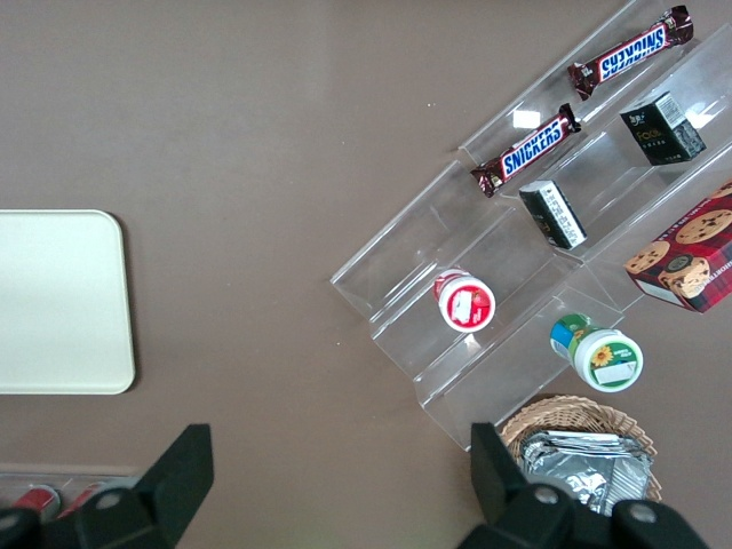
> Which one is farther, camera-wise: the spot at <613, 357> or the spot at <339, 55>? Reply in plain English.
The spot at <339, 55>.
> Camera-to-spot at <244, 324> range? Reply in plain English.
The spot at <244, 324> sits about 24.9in away.
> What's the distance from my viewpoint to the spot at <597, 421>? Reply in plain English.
It's roughly 24.1in from the lens.
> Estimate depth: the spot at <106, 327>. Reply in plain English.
I'd estimate 24.9in.
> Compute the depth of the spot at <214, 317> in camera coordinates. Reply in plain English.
It's 24.8in away.
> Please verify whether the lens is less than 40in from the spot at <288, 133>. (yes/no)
Yes
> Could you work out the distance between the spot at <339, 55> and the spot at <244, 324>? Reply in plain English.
About 14.8in.
